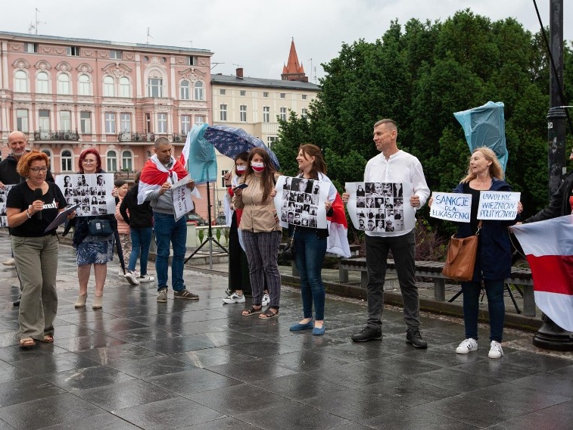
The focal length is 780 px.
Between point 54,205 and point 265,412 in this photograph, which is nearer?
point 265,412

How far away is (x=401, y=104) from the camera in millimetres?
22734

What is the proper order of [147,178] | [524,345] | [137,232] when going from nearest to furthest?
[524,345]
[147,178]
[137,232]

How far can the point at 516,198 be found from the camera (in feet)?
22.6

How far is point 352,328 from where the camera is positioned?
28.3 ft

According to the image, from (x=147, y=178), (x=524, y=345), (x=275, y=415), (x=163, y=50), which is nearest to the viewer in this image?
(x=275, y=415)

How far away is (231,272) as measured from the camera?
10.6 metres

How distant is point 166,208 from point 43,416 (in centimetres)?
531

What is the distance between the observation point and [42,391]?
6070 mm

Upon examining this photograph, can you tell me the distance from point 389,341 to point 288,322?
57.7 inches

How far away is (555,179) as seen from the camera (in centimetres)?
779

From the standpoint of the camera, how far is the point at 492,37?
25.1 metres

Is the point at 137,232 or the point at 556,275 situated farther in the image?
the point at 137,232

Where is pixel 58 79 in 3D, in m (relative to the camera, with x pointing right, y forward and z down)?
(-21.91, 74.47, -12.99)

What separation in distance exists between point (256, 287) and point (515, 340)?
3095 mm

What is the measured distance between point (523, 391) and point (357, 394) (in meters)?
1.31

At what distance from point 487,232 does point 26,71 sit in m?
72.0

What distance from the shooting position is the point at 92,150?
9.93 meters

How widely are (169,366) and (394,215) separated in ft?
8.49

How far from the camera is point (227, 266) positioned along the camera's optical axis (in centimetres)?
1513

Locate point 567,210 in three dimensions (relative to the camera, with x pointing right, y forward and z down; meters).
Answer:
(2.54, 7.03, -0.04)

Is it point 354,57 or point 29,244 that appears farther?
point 354,57

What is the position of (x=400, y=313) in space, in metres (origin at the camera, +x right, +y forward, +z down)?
(1.39, 9.52, 1.21)
